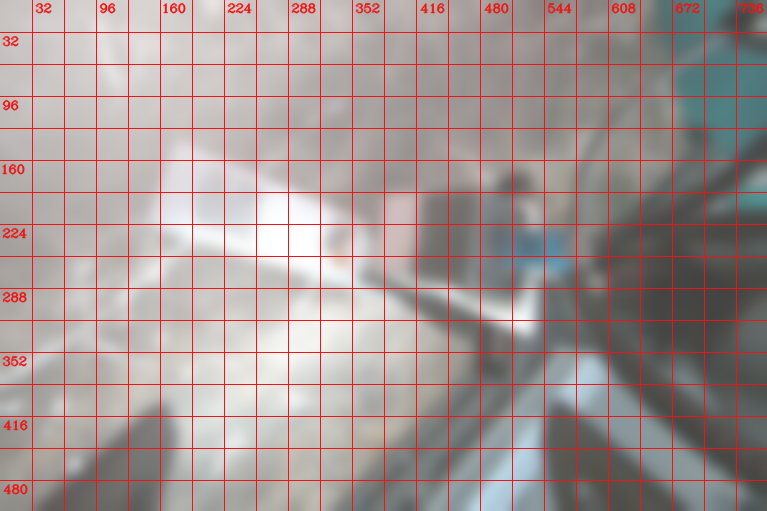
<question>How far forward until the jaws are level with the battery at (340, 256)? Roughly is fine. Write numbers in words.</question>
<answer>fifteen centimetres</answer>
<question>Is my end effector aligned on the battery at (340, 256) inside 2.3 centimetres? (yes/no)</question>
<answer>no</answer>
